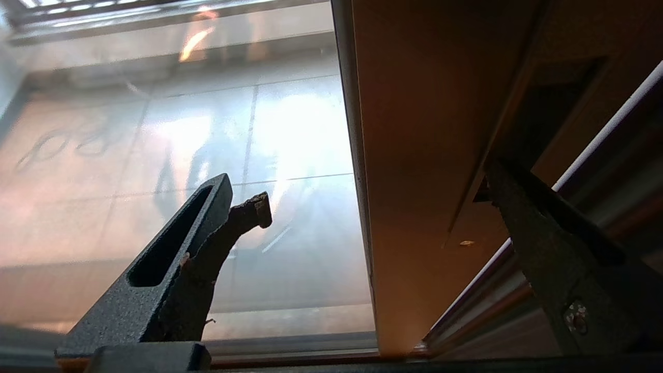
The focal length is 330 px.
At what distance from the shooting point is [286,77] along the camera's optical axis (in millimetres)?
1810

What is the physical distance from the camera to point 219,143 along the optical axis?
65.21 inches

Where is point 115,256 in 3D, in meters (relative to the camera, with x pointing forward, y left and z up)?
(1.406, 0.926, -0.285)

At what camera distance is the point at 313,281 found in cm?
129.6

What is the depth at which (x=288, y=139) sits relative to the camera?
1624mm

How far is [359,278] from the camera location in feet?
4.203

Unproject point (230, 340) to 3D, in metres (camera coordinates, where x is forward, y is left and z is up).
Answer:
(1.182, 0.366, -0.535)

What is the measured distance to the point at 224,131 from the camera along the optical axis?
1.689m

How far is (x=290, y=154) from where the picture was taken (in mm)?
1585

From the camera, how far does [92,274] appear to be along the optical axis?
1381mm

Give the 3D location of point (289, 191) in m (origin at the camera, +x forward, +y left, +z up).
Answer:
(1.493, 0.196, -0.010)

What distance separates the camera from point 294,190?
1491mm
